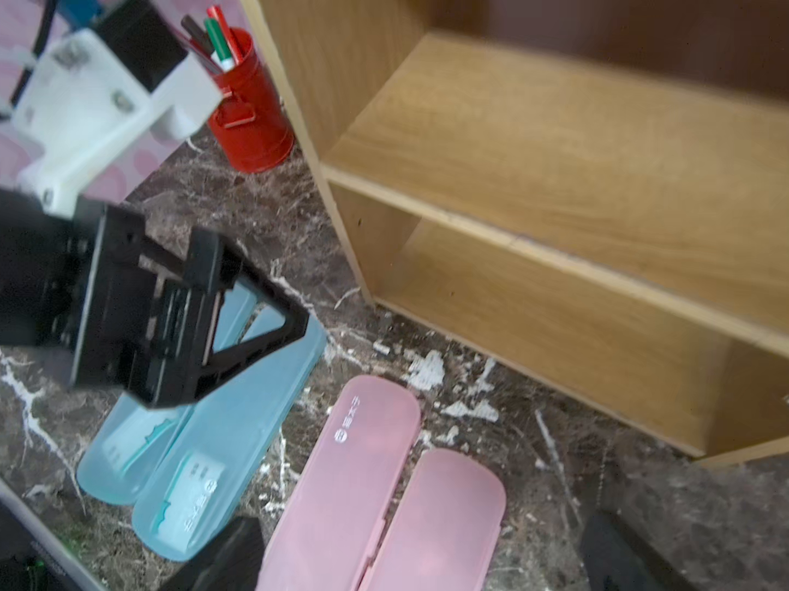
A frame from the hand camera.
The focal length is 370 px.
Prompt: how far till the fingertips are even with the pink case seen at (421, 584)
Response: ~0.095 m

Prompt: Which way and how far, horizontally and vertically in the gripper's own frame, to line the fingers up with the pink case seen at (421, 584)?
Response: right 0.003 m / down 0.181 m

